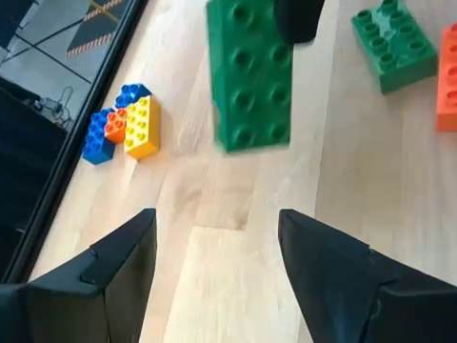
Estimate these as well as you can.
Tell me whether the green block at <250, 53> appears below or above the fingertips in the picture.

above

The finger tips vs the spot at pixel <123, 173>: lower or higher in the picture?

lower

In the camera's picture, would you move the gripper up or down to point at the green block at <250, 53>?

up

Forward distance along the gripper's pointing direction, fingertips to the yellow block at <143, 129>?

approx. 21.5 cm

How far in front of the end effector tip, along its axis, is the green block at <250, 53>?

approx. 3.2 cm

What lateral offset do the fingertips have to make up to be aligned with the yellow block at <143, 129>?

5.8 cm to the left

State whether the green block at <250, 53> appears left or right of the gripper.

right

